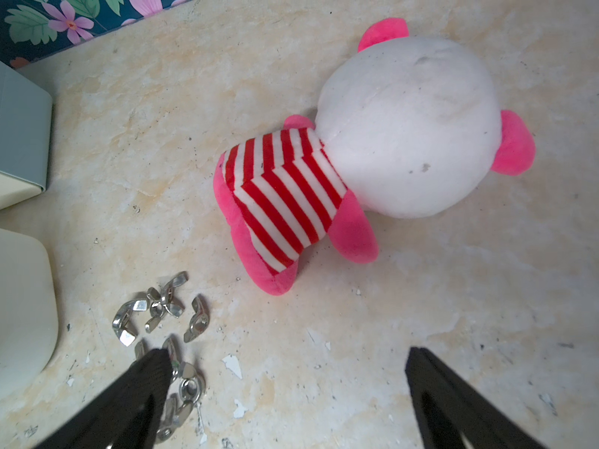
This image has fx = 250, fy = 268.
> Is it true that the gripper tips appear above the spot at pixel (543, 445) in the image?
yes
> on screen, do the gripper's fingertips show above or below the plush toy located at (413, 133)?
below
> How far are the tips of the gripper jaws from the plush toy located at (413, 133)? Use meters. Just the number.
0.124
